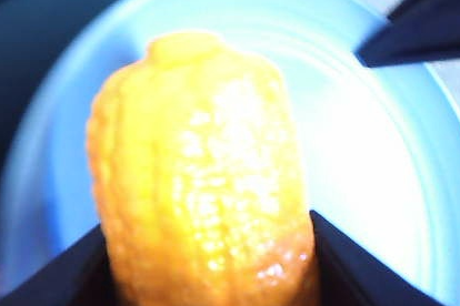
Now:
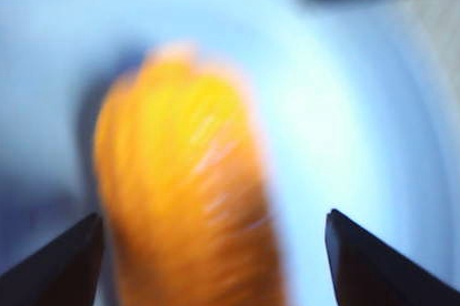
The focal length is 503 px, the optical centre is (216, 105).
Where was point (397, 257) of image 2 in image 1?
on the gripper
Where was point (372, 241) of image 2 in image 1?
on the gripper
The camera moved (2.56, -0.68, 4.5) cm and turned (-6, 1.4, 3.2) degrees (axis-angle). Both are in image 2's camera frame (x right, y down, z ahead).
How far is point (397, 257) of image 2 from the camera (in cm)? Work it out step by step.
Same point in image 1: it moves with the camera, so can't triangulate
Depth by eye: about 9.6 cm
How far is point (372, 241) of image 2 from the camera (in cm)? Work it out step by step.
Same point in image 1: it moves with the camera, so can't triangulate
Depth by eye: about 10.3 cm
